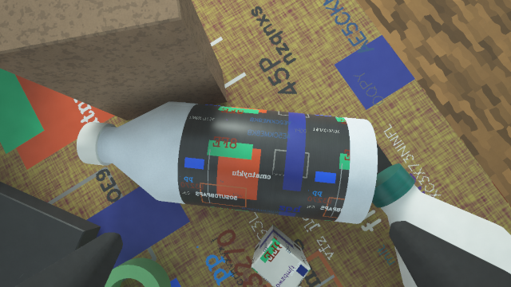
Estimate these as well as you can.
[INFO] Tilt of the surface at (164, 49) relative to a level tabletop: 90°
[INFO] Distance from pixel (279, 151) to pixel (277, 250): 2 inches
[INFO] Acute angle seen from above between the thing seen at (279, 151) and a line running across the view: 6°
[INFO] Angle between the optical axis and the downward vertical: 8°
